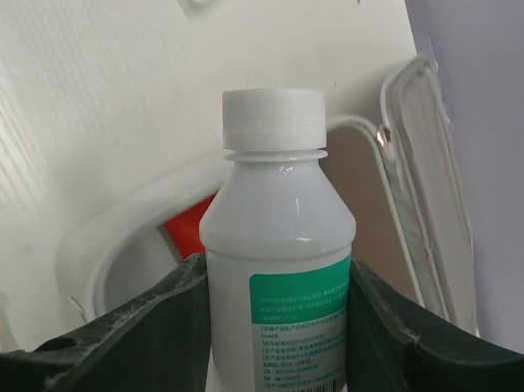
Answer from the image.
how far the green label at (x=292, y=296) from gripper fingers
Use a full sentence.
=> The separation between the fingertips and the green label at (x=292, y=296) measures 4.2 centimeters.
